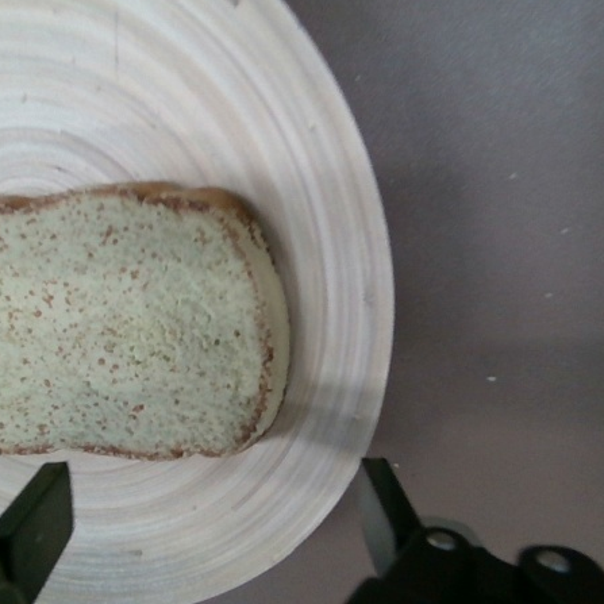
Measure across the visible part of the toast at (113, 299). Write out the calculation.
Actual size ≈ 11.0 cm
Edge pixels: (106, 185), (124, 456)
Apparent size = √((124 − 106)² + (456 − 185)²) = 272 px
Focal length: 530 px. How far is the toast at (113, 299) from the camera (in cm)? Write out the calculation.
Depth = focal length × actual size / apparent size = 530 × 11.0 / 272 = 21.4 cm
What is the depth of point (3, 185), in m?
0.225
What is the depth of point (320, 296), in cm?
18.4
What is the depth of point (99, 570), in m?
0.242
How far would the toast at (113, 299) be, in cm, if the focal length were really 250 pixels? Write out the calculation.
Depth = focal length × actual size / apparent size = 250 × 11.0 / 272 = 10.1 cm
